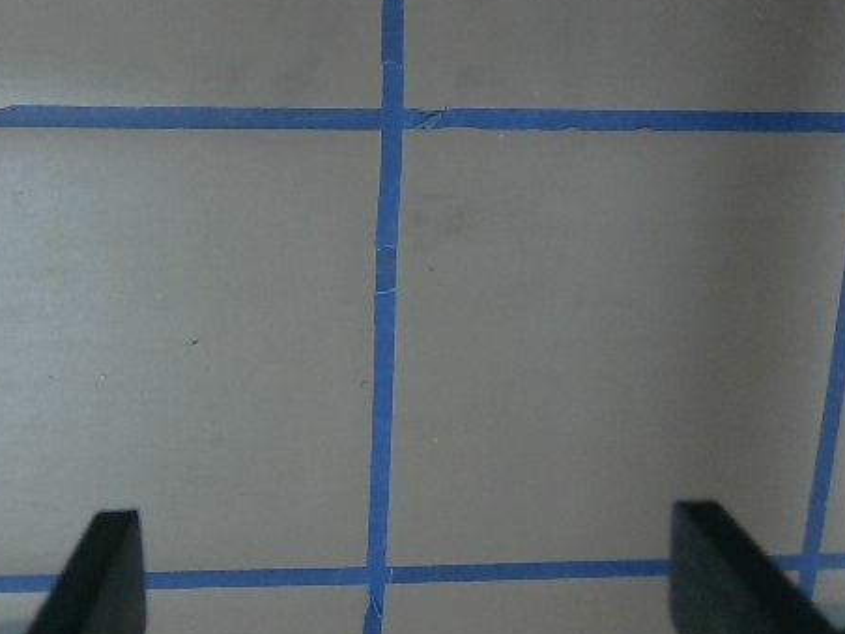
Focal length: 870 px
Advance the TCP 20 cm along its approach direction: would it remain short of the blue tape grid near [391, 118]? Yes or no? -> Yes
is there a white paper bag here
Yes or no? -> No
